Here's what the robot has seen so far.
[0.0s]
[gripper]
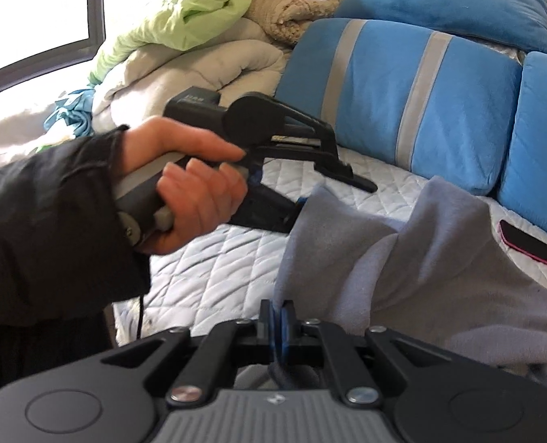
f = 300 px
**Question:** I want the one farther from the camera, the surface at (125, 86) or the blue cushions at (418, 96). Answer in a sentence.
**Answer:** That would be the surface at (125, 86).

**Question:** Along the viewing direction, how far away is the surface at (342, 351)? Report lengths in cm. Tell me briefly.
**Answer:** Looks like 7.5 cm.

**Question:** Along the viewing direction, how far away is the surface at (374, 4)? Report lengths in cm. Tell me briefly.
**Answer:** Around 62.6 cm.

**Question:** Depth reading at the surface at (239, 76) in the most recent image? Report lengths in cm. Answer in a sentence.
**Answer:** The camera is 70.2 cm from the surface at (239, 76) in the most recent image.

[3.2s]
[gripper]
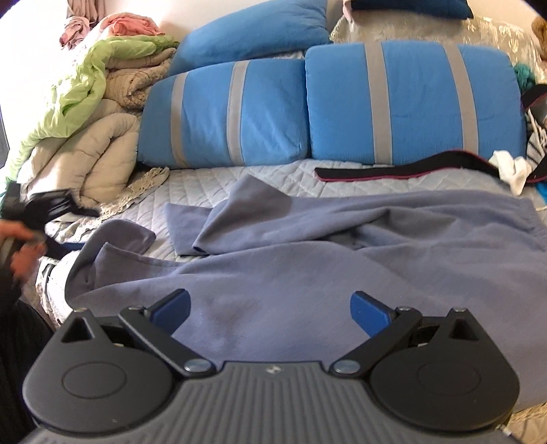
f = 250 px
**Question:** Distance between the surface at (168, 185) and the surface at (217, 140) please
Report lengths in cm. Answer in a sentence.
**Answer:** They're about 19.6 cm apart.

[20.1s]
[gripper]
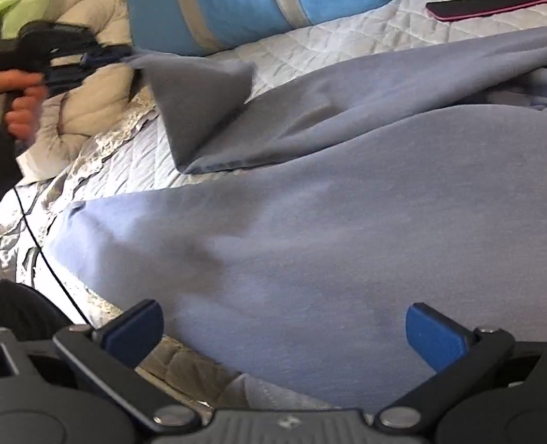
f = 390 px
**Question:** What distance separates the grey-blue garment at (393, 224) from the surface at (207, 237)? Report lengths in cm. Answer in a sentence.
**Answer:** My estimate is 14.7 cm.

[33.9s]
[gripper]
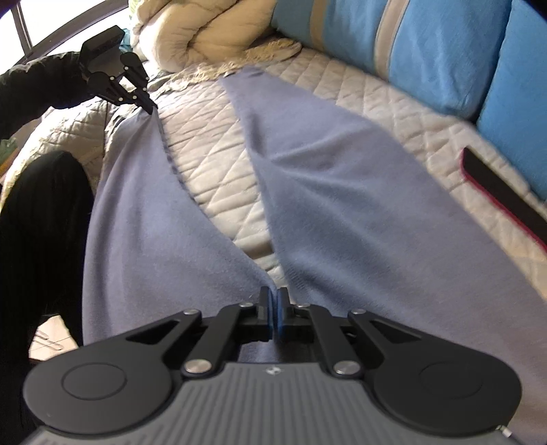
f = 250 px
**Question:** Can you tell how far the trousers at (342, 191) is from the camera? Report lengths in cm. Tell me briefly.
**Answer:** Estimated at 22.6 cm.

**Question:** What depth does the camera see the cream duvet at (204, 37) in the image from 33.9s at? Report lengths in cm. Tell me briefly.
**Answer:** 52.3 cm.

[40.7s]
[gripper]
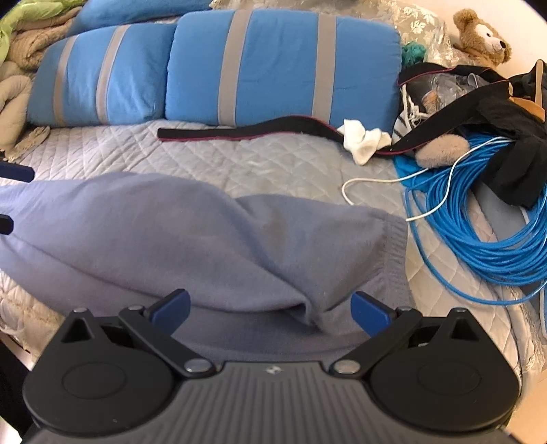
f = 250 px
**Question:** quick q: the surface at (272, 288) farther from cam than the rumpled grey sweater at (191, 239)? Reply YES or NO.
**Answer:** NO

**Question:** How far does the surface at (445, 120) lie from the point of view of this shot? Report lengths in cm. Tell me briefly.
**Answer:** 39.6 cm, roughly.

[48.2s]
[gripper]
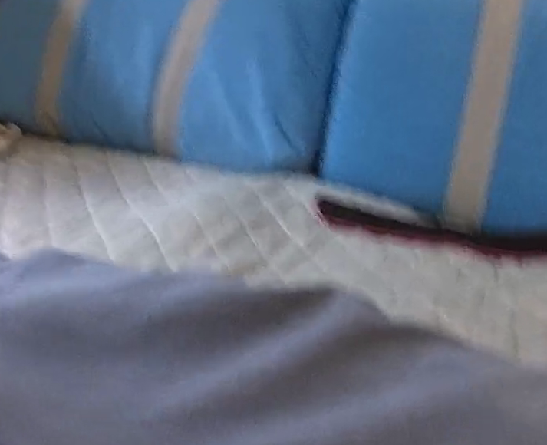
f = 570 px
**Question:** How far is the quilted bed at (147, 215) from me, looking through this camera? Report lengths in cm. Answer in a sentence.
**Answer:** The depth is 55.7 cm.

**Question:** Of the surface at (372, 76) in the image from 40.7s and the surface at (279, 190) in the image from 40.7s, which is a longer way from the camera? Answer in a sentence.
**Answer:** My answer is the surface at (372, 76) in the image from 40.7s.

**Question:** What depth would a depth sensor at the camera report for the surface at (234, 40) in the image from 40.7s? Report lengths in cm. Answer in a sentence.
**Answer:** The camera is 47.5 cm from the surface at (234, 40) in the image from 40.7s.

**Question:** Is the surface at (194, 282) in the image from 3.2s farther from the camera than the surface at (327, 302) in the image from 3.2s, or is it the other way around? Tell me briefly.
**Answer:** The surface at (194, 282) in the image from 3.2s, I'd say.

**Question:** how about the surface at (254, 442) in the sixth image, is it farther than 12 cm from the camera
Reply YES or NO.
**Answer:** YES

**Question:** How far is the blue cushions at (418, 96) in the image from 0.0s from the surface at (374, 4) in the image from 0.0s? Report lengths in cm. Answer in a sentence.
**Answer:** It comes to 35.8 cm.

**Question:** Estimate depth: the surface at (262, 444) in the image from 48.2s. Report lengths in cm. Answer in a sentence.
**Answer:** It's roughly 23.9 cm from the lens.

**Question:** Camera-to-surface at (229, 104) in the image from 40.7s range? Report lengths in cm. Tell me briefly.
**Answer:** About 54.3 cm from the camera.

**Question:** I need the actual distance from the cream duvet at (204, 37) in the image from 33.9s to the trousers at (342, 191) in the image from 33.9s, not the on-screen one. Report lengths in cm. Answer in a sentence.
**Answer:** The distance is about 62.4 cm.

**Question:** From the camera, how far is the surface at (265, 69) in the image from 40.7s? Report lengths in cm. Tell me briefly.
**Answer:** About 49.6 cm.

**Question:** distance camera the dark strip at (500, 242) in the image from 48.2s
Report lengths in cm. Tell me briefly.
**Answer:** About 56.8 cm from the camera.

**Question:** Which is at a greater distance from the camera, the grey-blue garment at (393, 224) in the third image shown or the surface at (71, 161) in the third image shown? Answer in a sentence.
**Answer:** The surface at (71, 161) in the third image shown is deeper.

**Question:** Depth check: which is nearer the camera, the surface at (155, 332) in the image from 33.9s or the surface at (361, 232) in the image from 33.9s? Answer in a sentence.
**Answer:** The surface at (155, 332) in the image from 33.9s is the nearer one.

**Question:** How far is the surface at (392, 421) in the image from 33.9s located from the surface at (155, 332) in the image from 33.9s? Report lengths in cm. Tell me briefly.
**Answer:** Somewhere around 7.4 cm.

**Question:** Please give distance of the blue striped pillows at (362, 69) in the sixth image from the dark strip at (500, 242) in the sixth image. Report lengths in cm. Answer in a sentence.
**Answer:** My estimate is 27.0 cm.

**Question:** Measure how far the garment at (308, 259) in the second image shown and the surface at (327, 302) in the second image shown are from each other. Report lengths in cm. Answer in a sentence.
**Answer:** The distance is about 5.2 cm.

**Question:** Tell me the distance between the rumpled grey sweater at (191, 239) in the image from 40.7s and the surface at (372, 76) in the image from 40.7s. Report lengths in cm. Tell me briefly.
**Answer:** Roughly 52.9 cm in a straight line.

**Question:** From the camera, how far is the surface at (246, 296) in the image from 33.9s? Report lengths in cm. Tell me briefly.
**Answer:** Maybe 16.7 cm.

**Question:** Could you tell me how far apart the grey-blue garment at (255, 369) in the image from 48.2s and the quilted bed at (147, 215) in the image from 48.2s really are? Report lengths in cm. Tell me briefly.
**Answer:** Best guess: 32.1 cm.

